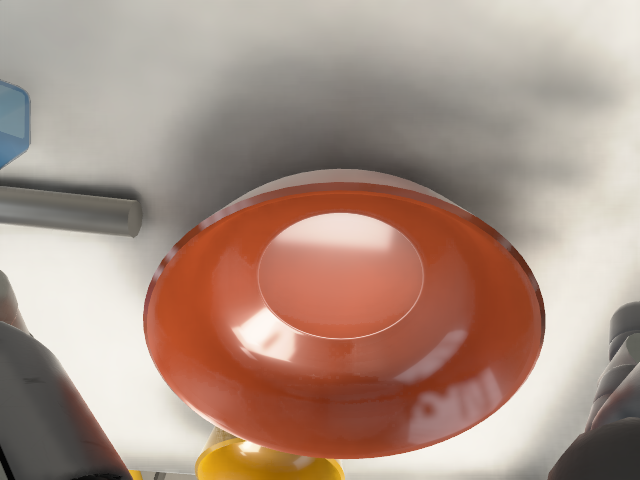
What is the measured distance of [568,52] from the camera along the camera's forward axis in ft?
0.493

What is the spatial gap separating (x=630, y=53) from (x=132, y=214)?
7.66 inches

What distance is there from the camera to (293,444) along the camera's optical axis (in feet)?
0.691

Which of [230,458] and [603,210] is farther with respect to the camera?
[230,458]

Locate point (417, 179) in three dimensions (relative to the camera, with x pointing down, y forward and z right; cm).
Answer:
(-2.5, 18.0, 4.0)

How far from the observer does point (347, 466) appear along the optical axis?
311 millimetres

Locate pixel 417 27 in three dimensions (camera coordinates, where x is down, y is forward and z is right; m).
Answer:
(-0.071, 0.147, 0.033)

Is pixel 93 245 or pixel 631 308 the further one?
pixel 93 245

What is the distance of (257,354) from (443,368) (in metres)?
0.091

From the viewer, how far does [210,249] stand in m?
0.178

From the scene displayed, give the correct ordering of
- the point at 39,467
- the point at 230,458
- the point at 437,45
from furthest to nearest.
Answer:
the point at 230,458 → the point at 437,45 → the point at 39,467

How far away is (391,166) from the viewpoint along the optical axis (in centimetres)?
17.7

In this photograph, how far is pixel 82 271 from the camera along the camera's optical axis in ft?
0.706

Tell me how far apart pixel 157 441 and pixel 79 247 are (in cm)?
16.5

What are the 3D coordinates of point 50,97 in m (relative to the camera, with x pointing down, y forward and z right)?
(-0.054, 0.166, -0.102)

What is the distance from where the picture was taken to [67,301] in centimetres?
22.7

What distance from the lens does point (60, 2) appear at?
0.147 metres

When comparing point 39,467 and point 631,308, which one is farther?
point 631,308

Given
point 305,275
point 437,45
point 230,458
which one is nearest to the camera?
point 437,45

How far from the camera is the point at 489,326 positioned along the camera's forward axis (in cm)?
18.7

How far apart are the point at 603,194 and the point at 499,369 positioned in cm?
8.4

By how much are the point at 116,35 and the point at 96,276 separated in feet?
0.383

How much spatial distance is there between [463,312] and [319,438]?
0.304 feet
